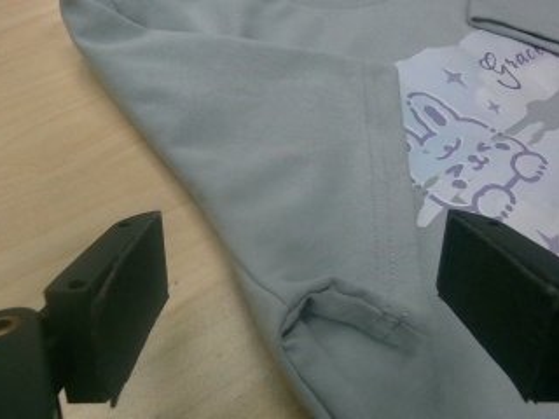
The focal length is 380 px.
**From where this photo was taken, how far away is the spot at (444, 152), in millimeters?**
179 millimeters from the camera.

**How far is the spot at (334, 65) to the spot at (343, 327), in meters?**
0.132 meters or so.

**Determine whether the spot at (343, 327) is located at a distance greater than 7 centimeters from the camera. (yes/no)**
yes

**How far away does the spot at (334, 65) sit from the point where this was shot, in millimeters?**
I'd estimate 196 millimeters.

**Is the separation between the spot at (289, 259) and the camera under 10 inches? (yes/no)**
yes

